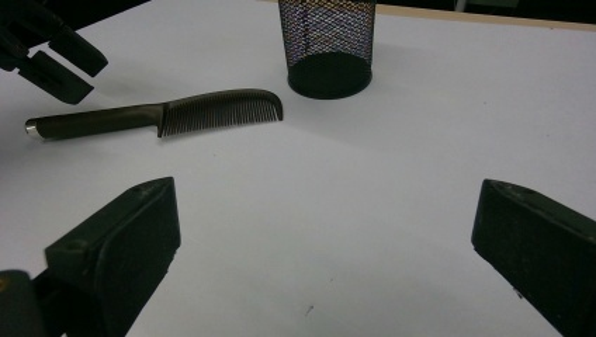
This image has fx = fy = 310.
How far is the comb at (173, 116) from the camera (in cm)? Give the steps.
Physical size: about 21.3 cm
Opposite edges: (35, 136), (280, 101)
Apparent size = sqrt((280 - 35)^2 + (136 - 101)^2) = 247 px
Distance from the camera = focal length * physical size / apparent size = 310 * 21.3 / 247 = 26.7 cm
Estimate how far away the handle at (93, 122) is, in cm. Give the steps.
Physical size: about 11.4 cm
Opposite edges: (27, 131), (162, 114)
Apparent size = sqrt((162 - 27)^2 + (131 - 114)^2) = 136 px
Distance from the camera = focal length * physical size / apparent size = 310 * 11.4 / 136 = 26.0 cm
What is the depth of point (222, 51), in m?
0.371
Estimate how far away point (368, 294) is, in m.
0.154
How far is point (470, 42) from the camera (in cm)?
32.7
